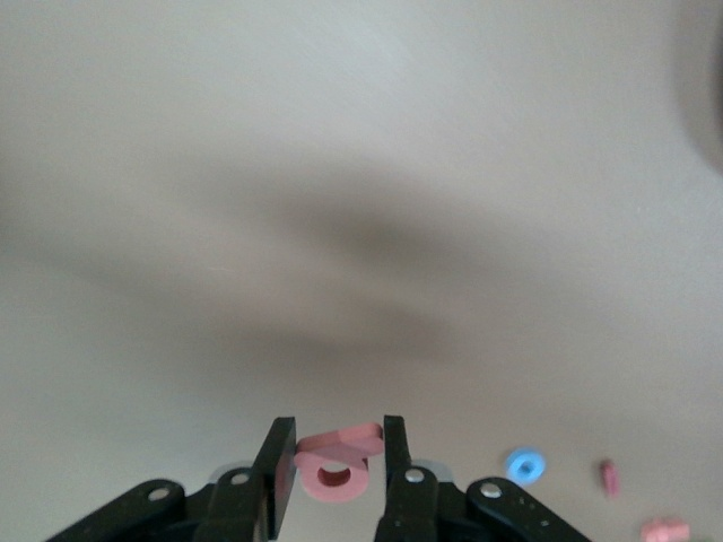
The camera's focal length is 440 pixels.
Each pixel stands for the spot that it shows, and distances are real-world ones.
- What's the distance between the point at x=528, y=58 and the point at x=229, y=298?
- 219 mm
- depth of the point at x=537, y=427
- 308 mm
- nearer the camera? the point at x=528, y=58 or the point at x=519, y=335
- the point at x=528, y=58
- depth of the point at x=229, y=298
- 276 mm
